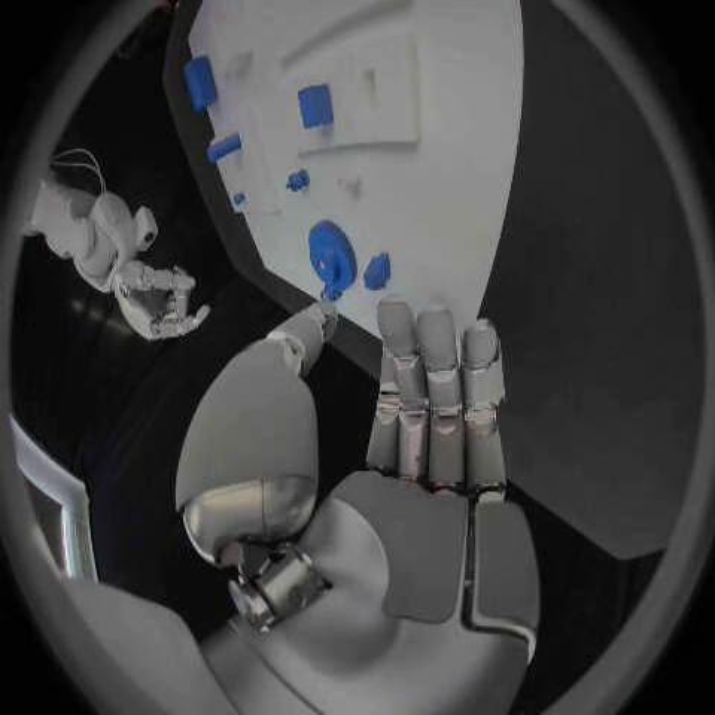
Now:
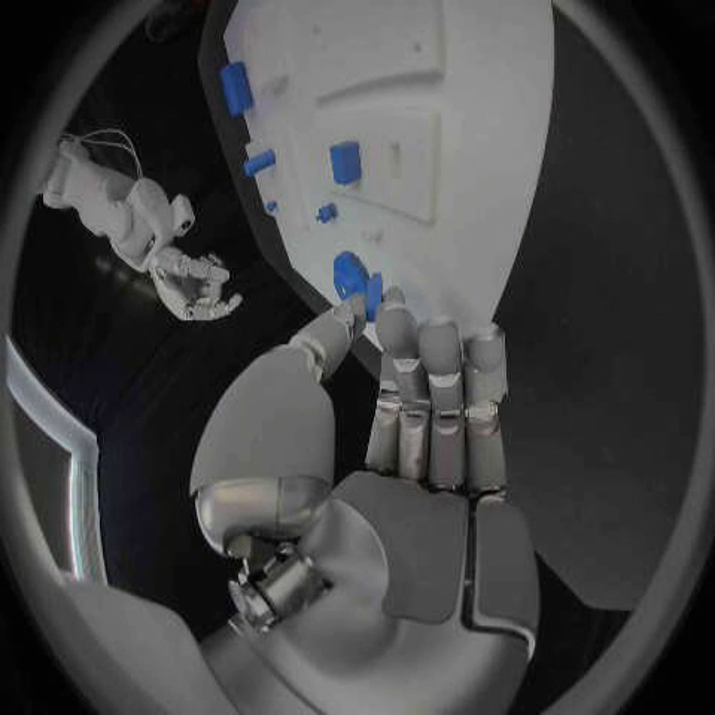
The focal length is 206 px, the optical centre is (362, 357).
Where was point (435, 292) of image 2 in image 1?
[427, 232]
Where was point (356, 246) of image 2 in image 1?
[333, 210]
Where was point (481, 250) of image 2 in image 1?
[476, 163]
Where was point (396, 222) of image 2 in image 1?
[376, 162]
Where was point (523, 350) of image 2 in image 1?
[535, 275]
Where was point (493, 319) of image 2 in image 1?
[497, 247]
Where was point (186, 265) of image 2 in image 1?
[149, 277]
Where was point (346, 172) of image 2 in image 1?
[316, 111]
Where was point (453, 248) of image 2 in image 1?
[443, 169]
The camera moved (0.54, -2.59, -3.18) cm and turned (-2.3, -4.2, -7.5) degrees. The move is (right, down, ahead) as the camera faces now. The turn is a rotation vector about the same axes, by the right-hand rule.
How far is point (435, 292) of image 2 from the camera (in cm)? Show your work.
Match in image 1: (427, 232)
Lens distortion: too large to triangulate
Estimated depth ~ 15.2 cm
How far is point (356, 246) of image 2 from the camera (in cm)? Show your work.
Match in image 1: (333, 210)
Lens distortion: too large to triangulate
Estimated depth ~ 19.7 cm
